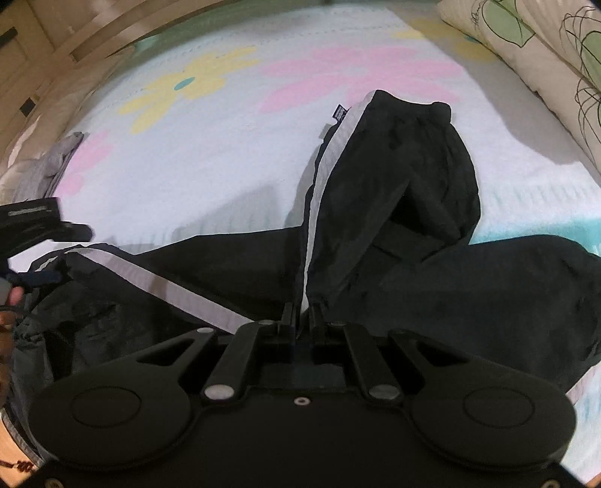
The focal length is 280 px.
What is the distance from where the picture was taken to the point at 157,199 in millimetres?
317

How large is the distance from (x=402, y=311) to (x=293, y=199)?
0.150 m

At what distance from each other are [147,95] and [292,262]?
0.567 metres

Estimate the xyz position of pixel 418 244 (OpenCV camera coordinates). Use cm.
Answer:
(8.0, -0.3, 18.9)

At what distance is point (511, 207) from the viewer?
0.686 feet

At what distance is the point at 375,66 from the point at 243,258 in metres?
0.350

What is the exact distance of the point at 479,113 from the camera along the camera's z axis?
0.883ft

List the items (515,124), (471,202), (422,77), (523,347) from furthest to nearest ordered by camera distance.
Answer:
(422,77), (515,124), (471,202), (523,347)

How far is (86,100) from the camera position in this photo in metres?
0.644

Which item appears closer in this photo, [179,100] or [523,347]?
[523,347]

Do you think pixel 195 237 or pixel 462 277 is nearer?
pixel 462 277

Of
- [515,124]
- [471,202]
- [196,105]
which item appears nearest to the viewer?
[471,202]

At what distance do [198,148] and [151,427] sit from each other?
1.198ft

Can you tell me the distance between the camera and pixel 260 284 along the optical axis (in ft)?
0.669

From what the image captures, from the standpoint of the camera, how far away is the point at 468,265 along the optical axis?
17.8 centimetres

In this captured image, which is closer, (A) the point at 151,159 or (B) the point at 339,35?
(A) the point at 151,159

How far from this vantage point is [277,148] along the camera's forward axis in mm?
308

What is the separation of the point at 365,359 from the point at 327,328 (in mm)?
31

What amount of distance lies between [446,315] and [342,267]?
3.14 inches

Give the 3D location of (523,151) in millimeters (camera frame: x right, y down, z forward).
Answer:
(245, -110, 232)

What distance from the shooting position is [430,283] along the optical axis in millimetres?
178

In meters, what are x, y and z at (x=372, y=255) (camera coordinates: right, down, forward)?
(0.046, 0.004, 0.192)

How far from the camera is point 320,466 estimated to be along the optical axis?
0.122 feet
